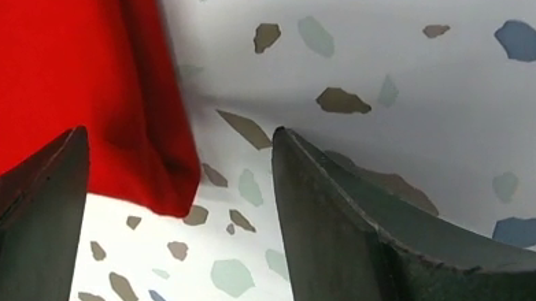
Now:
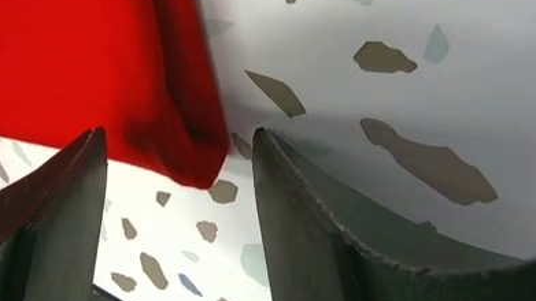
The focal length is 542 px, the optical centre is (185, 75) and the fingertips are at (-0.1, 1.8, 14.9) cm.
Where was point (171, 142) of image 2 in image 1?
[147, 166]
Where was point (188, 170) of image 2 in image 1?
[162, 193]
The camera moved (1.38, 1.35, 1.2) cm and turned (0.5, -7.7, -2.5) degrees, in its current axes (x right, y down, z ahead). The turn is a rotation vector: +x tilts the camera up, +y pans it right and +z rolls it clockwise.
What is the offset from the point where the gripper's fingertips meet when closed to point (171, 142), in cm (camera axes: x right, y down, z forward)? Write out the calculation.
Same point in image 1: (147, 166)
Lens distortion: small
Without the rotation = (147, 166) rotated by (-0.5, 7.7, 2.5) degrees = (216, 171)
Shift in x = 216 − 171 = 45 px
Pixels from centre = 216 − 185 = 31 px
Depth = (focal length × move right − pixels from centre × move ahead) / shift = (542 × 1.38 − 31 × 1.2) / 45 = (747.96 − 37.2) / 45 = 710.76 / 45 = 15.8 cm
Right of the camera = (x − centre x) × depth / focal length = (171 − 185) × 15.8 / 542 = -0.4 cm
Down from the camera = (y − centre y) × depth / focal length = (142 − 75) × 15.8 / 542 = 2.0 cm
Offset = (right, down, depth) − fingertips = (-0.4, 2.0, 15.8) − (-0.1, 1.8, 14.9) = (-0.3, 0.2, 0.9) cm
Would closing now pinch that exact spot? yes
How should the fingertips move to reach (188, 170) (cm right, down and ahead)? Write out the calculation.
Same point in image 1: (162, 193)
Lens distortion: small
Without the rotation = (162, 193) rotated by (-0.5, 7.7, 2.5) degrees = (230, 199)
Shift in x = 230 − 188 = 42 px
Pixels from centre = 230 − 185 = 45 px
Depth = (focal length × move right − pixels from centre × move ahead) / shift = (542 × 1.38 − 45 × 1.2) / 42 = (747.96 − 54) / 42 = 693.96 / 42 = 16.5 cm
Right of the camera = (x − centre x) × depth / focal length = (188 − 185) × 16.5 / 542 = 0.1 cm
Down from the camera = (y − centre y) × depth / focal length = (170 − 75) × 16.5 / 542 = 2.9 cm
Offset = (right, down, depth) − fingertips = (0.1, 2.9, 16.5) − (-0.1, 1.8, 14.9) = (0.2, 1.1, 1.6) cm
Would closing now pinch that exact spot? no
